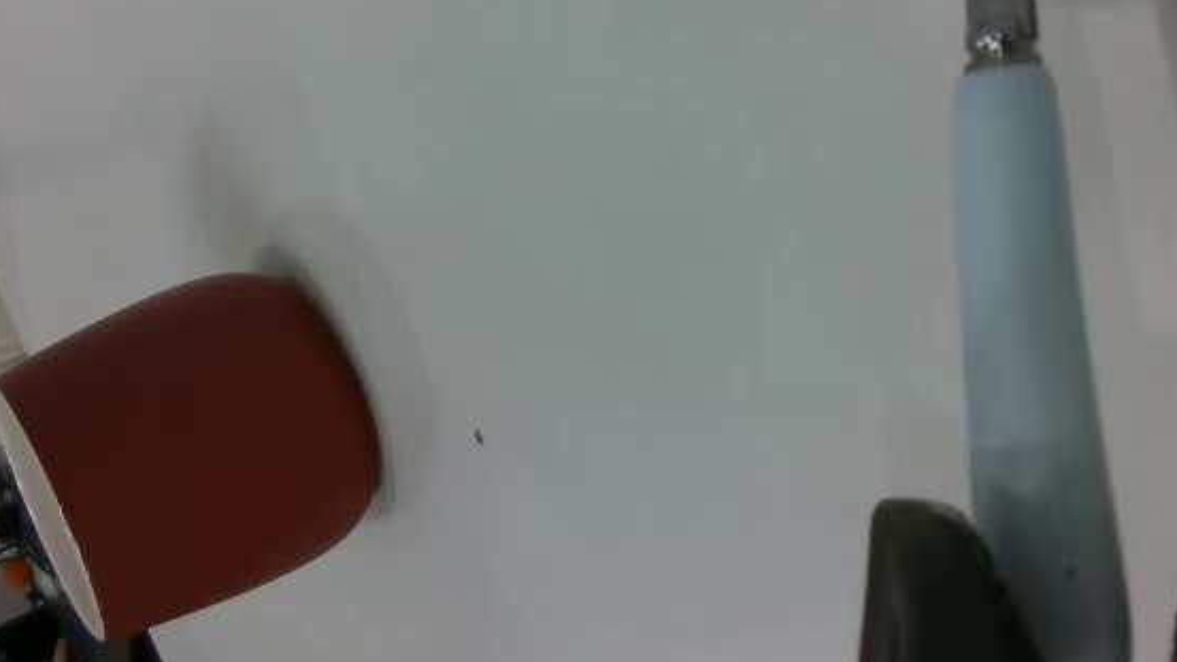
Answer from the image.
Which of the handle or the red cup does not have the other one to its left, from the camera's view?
The red cup
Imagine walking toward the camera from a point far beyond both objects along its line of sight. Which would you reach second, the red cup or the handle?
The handle
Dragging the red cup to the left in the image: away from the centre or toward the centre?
Away from the centre
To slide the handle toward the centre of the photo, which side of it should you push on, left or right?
Right
